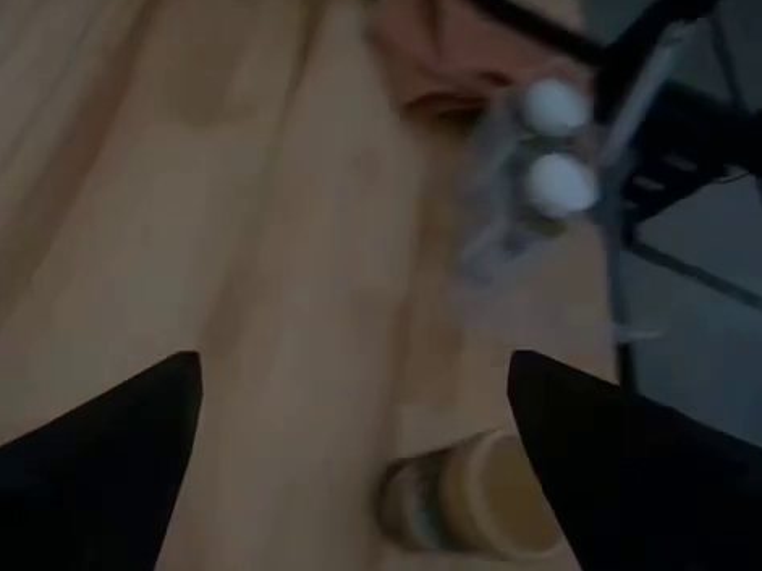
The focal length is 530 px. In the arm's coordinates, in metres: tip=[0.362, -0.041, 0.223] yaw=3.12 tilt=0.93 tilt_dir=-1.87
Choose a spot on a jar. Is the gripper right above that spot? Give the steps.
Jar: at (471, 502)
Where the gripper would land: (196, 513)
Error right in the image ≈ 0.105 m
Error up in the image ≈ -0.005 m (measured parallel to the ground, though from here the point appears above the landing spot)
Image right, in the arm's axes = (cos(yaw), sin(yaw)) = (cos(3.12), sin(3.12)) = (-1.000, 0.022)
Image up, in the arm's axes = (-sin(yaw), cos(yaw)) = (-0.022, -1.000)
Move = error right × image right + error up × image up = 0.105 × (-1.000, 0.022) + (-0.005) × (-0.022, -1.000) = (-0.105, 0.007) m
Target = tip + move = (0.362, -0.041) + (-0.105, 0.007) = (0.257, -0.034) m
Distance to move = √((-0.105)² + 0.007²) = 0.105 m
Lined up (within 0.02 m)? 0.105 ≥ 0.02, so no
